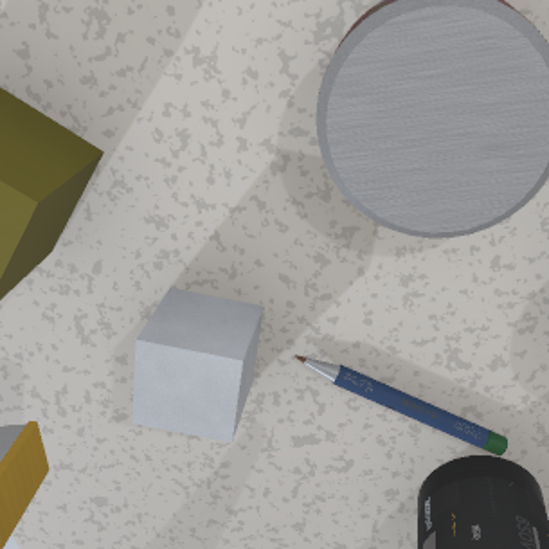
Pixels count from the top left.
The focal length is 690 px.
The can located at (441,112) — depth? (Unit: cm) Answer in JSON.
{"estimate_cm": 22.4}
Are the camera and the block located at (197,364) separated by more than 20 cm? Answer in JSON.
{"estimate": true}
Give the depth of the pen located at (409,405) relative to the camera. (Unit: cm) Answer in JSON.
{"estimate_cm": 31.3}
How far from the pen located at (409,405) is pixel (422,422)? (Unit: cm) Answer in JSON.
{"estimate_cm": 1.1}
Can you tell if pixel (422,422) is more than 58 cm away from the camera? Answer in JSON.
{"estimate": false}
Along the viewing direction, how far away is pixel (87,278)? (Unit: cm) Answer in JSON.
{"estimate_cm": 32.1}
